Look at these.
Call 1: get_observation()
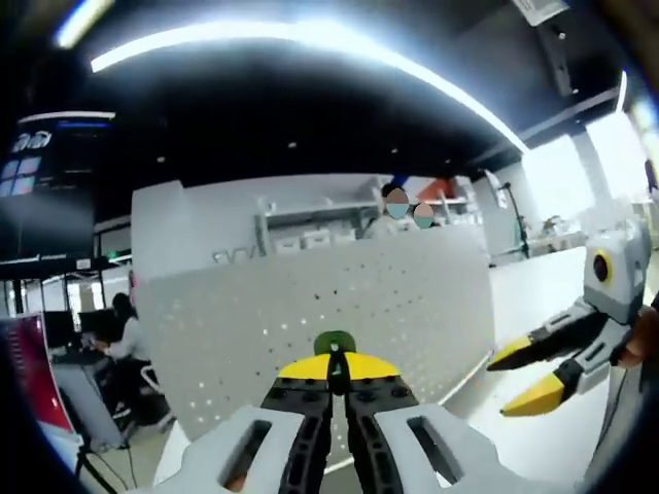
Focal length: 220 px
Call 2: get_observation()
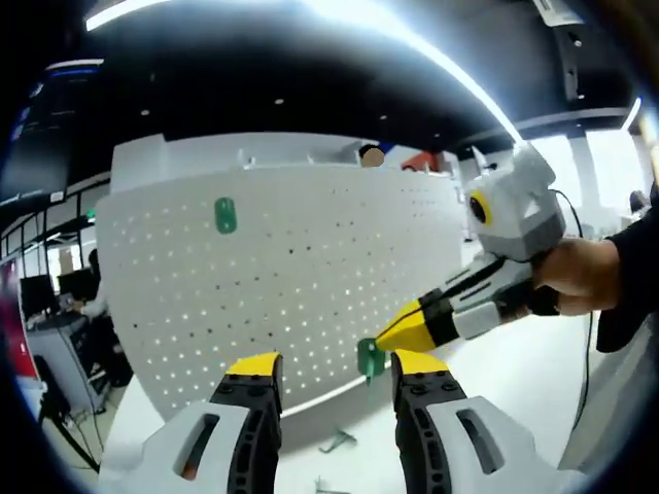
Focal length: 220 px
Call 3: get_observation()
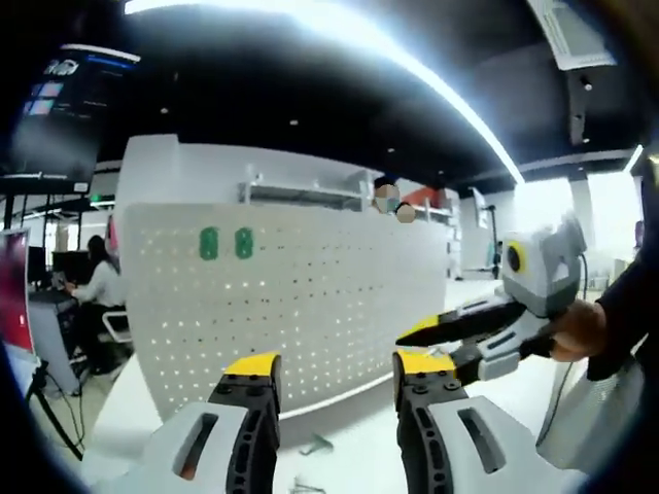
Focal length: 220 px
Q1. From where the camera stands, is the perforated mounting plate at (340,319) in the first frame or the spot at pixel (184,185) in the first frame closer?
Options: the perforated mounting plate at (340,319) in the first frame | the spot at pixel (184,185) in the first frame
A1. the perforated mounting plate at (340,319) in the first frame

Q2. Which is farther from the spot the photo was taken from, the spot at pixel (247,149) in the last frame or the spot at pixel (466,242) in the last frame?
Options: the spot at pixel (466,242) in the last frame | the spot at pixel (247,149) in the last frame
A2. the spot at pixel (466,242) in the last frame

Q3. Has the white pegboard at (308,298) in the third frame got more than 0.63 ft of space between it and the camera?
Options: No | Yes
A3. Yes

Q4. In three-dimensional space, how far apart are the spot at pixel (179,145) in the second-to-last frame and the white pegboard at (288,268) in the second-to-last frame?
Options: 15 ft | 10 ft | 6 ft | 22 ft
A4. 10 ft

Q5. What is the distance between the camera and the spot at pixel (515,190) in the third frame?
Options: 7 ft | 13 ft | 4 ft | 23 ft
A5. 13 ft

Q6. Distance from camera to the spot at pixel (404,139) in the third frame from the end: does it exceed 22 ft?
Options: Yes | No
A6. No

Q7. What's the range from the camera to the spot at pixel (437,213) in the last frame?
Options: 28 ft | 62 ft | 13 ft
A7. 13 ft

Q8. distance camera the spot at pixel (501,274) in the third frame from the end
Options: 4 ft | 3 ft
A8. 4 ft

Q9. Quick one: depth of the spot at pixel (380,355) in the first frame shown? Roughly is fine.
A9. 1 ft.

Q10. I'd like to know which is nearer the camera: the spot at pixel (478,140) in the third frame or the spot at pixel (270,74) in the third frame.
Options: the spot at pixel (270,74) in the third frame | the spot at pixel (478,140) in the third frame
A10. the spot at pixel (270,74) in the third frame

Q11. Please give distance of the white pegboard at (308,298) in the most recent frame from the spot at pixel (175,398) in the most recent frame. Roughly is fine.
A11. 1 ft.

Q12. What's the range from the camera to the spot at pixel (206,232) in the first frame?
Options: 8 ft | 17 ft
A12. 8 ft

